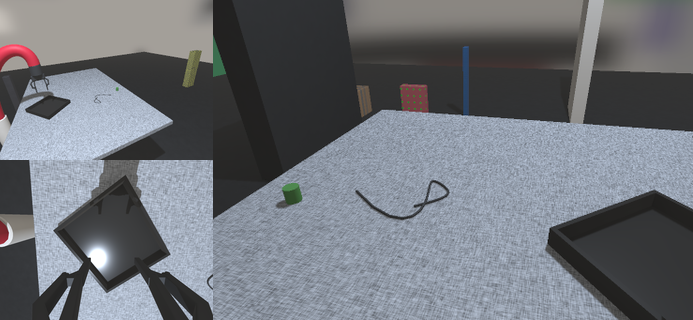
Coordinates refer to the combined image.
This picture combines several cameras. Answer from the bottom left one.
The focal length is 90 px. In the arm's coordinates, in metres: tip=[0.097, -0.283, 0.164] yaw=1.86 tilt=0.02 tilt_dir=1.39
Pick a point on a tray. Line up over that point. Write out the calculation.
Tray: pixel (113, 235)
Spot straight below the gripper: (108, 238)
Offset right in the image ≈ 0.016 m
Offset up in the image ≈ 0.009 m
Image right, in the arm's axes = (cos(yaw), sin(yaw)) = (cos(1.86), sin(1.86)) = (-0.285, 0.958)
Image up, in the arm's axes = (-sin(yaw), cos(yaw)) = (-0.958, -0.285)
Move = offset right × image right + offset up × image up = 0.016 × (-0.285, 0.958) + 0.009 × (-0.958, -0.285) = (-0.013, 0.013) m
Target = tip + move = (0.097, -0.283) + (-0.013, 0.013) = (0.084, -0.270) m
Distance to move = √((-0.013)² + 0.013²) = 0.018 m
Lined up before moving (within 0.02 m)? 0.018 < 0.02, so yes
